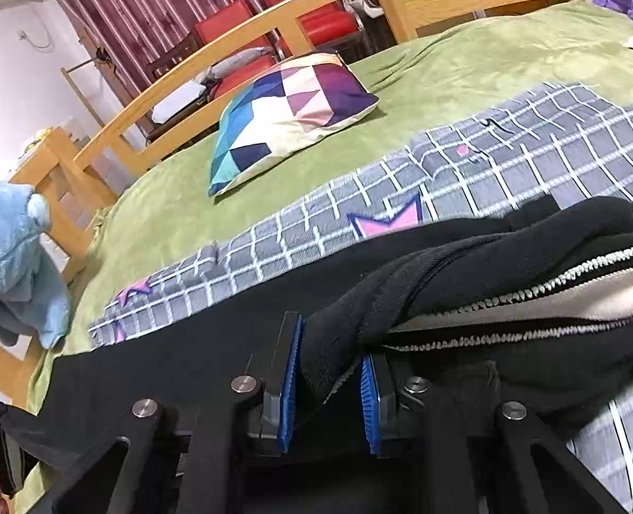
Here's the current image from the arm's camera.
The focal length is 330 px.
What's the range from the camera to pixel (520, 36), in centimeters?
Approximately 51.5 centimeters
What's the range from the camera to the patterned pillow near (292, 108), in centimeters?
Approximately 56.2 centimeters
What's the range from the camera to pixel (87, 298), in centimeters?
Approximately 67.0 centimeters
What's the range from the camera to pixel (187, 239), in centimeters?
Approximately 58.1 centimeters
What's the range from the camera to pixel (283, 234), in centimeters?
Approximately 39.3 centimeters
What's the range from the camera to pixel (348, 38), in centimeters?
Approximately 127.4 centimeters
